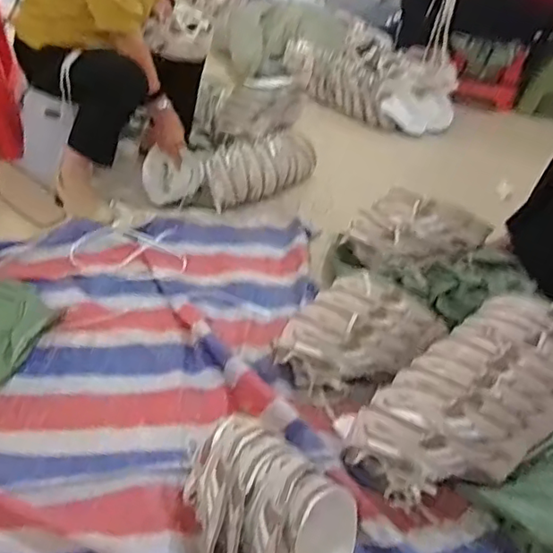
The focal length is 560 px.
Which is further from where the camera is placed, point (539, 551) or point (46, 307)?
point (46, 307)

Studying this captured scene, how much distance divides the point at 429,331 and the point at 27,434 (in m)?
0.767

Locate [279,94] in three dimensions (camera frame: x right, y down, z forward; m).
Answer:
(0.007, -0.511, 1.547)

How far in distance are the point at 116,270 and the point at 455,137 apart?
1.311 metres

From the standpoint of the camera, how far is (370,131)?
6.479 feet

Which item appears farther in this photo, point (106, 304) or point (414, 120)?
point (414, 120)

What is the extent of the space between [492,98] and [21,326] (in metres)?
1.825

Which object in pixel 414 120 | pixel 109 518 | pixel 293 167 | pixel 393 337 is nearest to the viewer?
pixel 109 518

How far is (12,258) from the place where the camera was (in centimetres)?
120.7

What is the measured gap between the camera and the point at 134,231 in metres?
1.341

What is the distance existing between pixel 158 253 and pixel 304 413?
0.518 metres

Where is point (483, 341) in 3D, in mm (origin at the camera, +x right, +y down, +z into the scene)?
(363, 112, 1023)

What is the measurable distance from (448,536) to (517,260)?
1.953ft

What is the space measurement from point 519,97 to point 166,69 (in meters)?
1.374

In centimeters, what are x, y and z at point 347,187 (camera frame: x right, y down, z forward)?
(21.7, -27.8, 173.9)

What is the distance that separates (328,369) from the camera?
1.029 meters

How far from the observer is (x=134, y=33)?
1277 millimetres

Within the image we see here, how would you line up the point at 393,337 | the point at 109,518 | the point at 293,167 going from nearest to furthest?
the point at 109,518
the point at 393,337
the point at 293,167

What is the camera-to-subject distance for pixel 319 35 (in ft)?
7.287

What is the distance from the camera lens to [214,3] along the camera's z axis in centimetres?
259.0

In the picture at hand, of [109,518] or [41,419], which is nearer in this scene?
[109,518]

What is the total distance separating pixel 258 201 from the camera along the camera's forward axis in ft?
4.930

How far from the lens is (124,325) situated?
1.149 meters
